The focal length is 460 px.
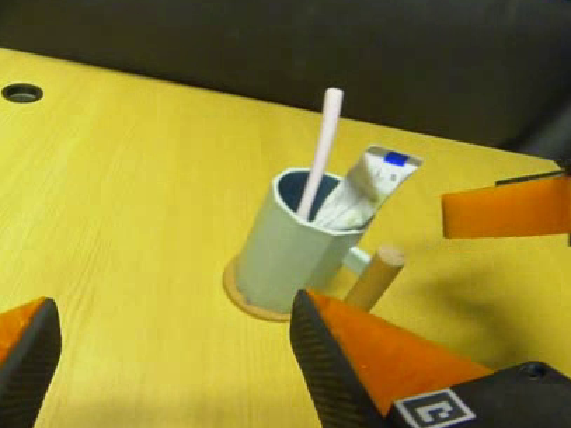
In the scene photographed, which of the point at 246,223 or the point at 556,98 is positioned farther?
the point at 556,98

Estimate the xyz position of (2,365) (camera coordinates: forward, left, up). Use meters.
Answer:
(0.095, 0.069, -0.050)

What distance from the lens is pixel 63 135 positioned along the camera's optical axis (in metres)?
0.412

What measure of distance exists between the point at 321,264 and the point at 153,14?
435 mm

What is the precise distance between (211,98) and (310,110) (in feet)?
0.510

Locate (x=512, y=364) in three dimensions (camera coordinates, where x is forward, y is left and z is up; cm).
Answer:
(35.1, -21.2, -16.5)

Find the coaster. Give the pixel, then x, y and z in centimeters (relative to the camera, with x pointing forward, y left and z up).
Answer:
(239,298), at (32.8, 3.1, -7.1)

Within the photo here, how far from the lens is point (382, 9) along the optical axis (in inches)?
21.54

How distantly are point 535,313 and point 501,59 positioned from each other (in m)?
0.452

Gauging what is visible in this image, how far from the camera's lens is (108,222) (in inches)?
13.59

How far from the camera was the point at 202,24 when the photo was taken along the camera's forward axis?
527mm

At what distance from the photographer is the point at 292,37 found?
559 mm

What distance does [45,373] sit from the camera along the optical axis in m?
0.121

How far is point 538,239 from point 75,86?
65.2 cm

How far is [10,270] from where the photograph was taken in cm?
27.2

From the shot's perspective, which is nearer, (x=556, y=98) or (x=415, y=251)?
(x=415, y=251)

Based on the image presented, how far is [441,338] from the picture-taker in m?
0.358

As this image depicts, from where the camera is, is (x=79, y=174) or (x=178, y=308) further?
(x=79, y=174)
